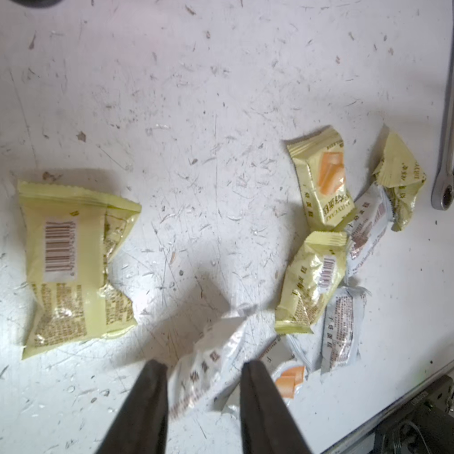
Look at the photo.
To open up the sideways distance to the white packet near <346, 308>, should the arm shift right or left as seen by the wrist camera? left
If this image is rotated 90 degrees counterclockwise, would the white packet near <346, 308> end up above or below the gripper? above
